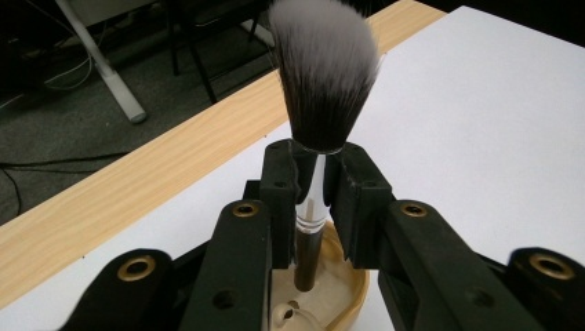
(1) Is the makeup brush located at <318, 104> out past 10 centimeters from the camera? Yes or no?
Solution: No
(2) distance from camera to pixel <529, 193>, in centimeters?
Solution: Depth: 27.0 centimeters.
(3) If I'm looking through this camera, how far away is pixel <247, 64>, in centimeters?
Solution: Pixel <247, 64> sits about 141.2 centimeters away.
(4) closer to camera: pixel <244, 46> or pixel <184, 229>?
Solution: That would be pixel <184, 229>.
